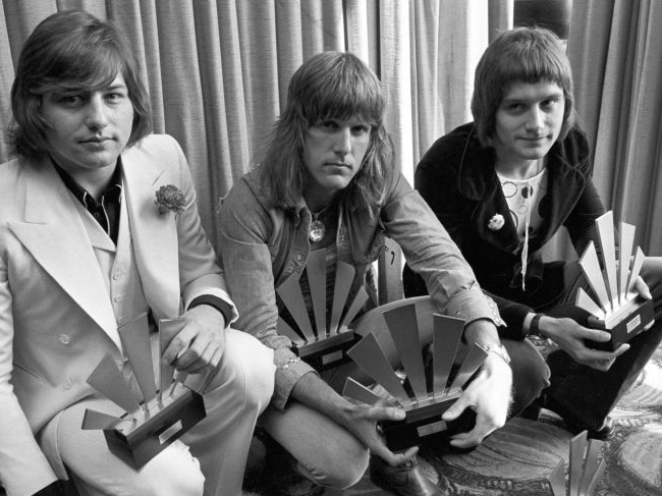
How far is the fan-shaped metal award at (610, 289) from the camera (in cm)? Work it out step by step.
Opposite edges: (599, 216), (620, 348)
Actual span ~ 26.5 cm
Apparent span = sqrt((620 - 599)**2 + (348 - 216)**2) = 134 px
Focal length ~ 670 px
Depth = focal length * actual span / apparent span = 670 * 26.5 / 134 = 132.5 cm
